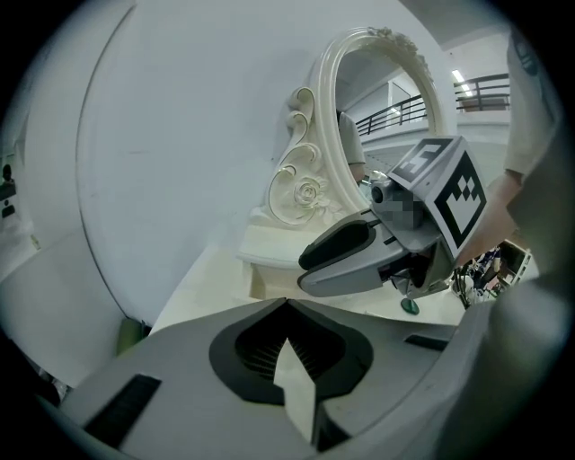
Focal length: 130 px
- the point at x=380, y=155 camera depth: 132.5 inches
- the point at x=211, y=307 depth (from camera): 7.5 inches
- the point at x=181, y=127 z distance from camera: 9.0 inches
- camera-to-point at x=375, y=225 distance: 5.0 inches
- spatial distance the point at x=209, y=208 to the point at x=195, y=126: 8.1 inches
